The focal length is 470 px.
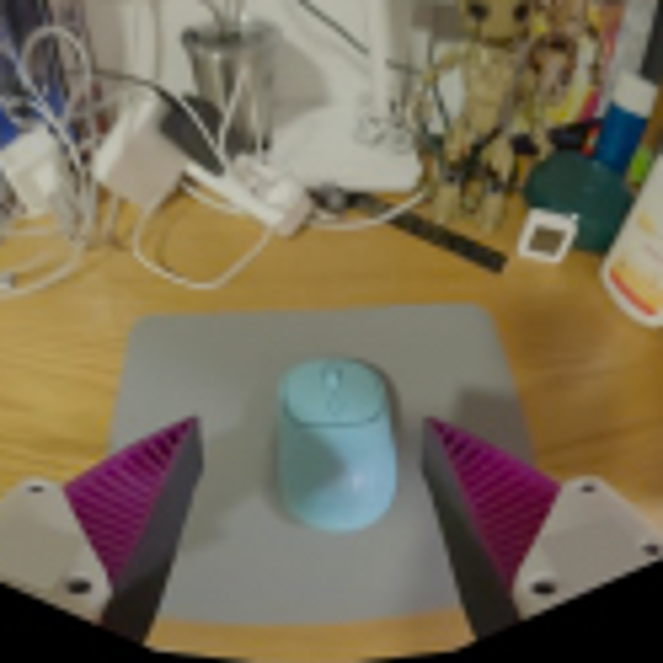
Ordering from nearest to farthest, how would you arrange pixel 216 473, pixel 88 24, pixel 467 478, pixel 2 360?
1. pixel 467 478
2. pixel 216 473
3. pixel 2 360
4. pixel 88 24

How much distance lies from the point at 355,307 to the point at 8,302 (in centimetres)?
29.0

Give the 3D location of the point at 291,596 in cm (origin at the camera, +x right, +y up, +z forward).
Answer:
(-1.9, -14.7, 22.5)

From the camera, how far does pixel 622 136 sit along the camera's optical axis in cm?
38.3

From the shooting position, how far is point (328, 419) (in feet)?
0.832

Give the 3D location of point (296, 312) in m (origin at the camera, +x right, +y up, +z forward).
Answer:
(-0.025, 0.013, 0.337)

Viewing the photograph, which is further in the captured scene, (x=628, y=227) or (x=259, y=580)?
(x=628, y=227)

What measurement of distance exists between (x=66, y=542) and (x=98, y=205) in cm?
38.5

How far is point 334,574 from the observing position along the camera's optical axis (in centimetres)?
23.4

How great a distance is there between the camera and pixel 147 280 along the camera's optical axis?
0.350 m

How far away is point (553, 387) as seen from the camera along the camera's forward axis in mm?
306

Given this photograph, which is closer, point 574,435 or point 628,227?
point 574,435

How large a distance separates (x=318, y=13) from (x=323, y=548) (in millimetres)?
402

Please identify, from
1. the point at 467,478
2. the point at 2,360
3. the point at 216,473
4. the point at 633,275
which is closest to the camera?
the point at 467,478

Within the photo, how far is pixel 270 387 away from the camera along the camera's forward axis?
301 millimetres

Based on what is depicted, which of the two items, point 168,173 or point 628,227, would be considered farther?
point 168,173

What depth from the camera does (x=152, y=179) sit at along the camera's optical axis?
1.201 feet

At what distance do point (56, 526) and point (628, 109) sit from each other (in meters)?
0.522

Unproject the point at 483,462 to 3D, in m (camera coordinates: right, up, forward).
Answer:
(0.046, -0.041, 0.134)

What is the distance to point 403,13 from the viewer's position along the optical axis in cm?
38.6

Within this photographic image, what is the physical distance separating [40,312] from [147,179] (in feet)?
0.480

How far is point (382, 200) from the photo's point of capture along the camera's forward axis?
40.6 cm

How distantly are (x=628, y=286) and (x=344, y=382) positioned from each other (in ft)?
0.818
